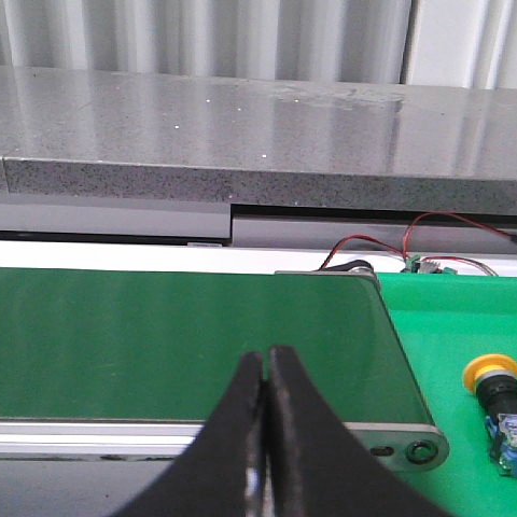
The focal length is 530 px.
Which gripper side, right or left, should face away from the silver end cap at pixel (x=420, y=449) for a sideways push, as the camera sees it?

Left

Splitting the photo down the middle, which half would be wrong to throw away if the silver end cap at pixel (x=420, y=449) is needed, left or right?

Right

